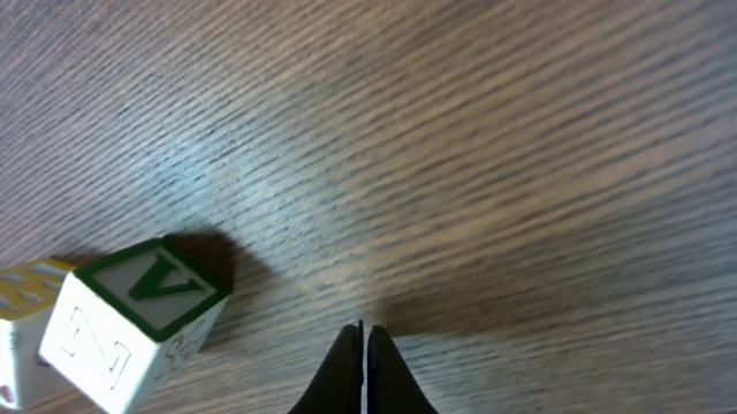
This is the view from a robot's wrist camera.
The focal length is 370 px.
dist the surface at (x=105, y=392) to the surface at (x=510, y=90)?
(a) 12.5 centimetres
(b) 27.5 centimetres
(a)
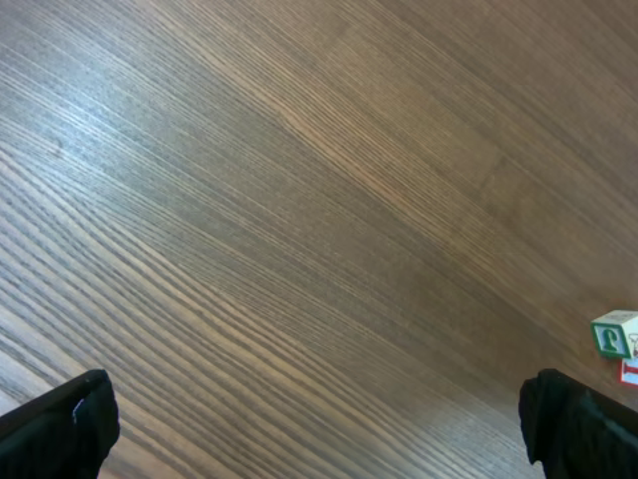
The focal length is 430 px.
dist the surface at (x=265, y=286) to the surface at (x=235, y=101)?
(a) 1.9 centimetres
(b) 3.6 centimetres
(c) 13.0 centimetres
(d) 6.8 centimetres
(c)
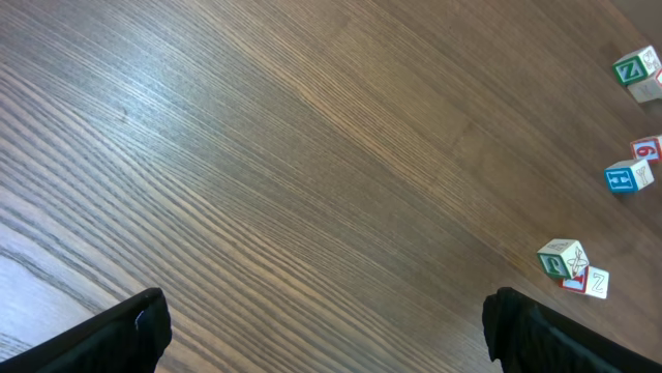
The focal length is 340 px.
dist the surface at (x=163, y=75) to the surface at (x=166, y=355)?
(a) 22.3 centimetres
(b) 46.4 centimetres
(a)
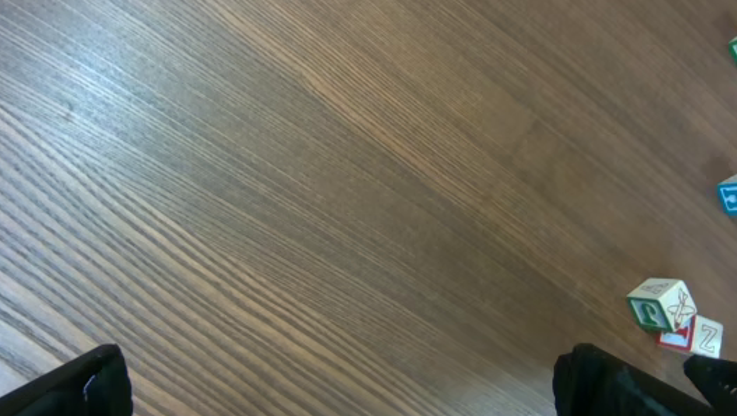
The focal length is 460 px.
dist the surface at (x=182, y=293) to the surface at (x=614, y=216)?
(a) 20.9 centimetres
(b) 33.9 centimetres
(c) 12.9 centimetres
(b)
